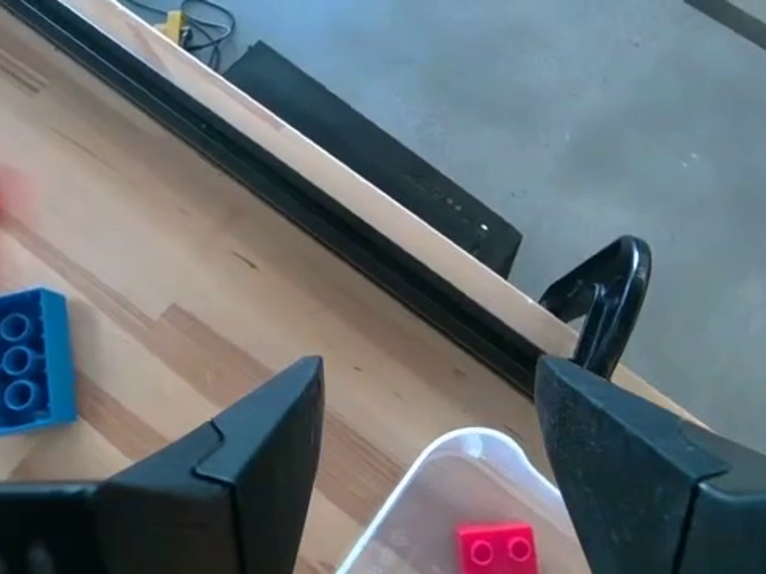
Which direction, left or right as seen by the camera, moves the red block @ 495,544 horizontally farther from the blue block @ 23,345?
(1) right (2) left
1
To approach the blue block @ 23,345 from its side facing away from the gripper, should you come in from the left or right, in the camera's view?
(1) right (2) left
2
